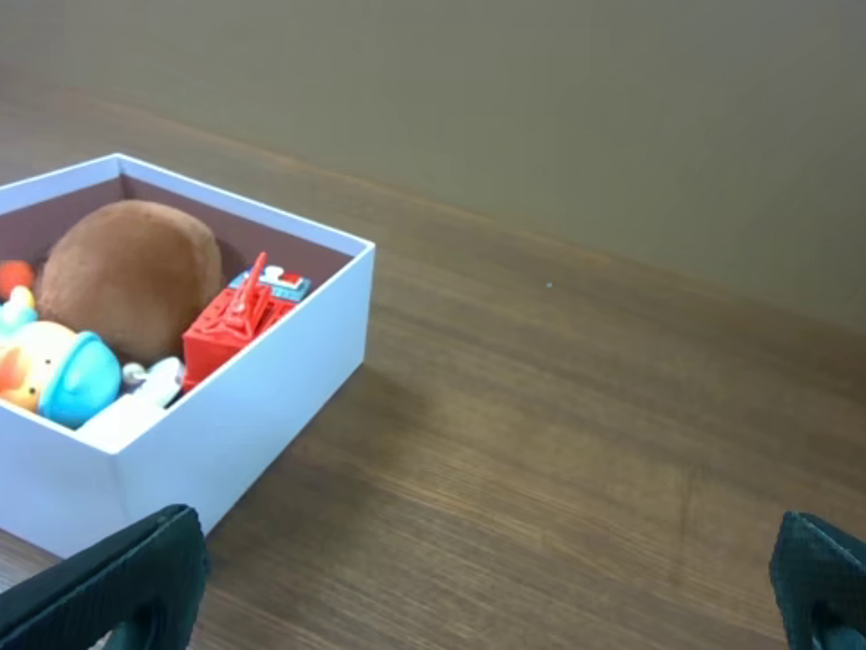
Prompt: how far the yellow-and-blue duck toy at 47,367 from gripper fingers
In centimeters, please. Number only.
Response: 27.8

Prompt: How far left or right should I steer the arm to line up with the brown plush toy at 130,273 (centimeters)? Number only. Use signs: + is right.
Response: -19.1

Prompt: What's the camera depth reading for the brown plush toy at 130,273 (centimeters)? Number only.
Response: 30.8

